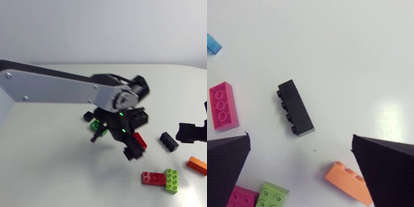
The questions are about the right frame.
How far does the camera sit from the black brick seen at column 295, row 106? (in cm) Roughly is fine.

It's about 19 centimeters away.

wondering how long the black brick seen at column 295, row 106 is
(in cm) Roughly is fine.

Probably 6 centimeters.

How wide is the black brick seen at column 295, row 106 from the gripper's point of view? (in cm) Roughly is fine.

It measures about 2 centimeters.

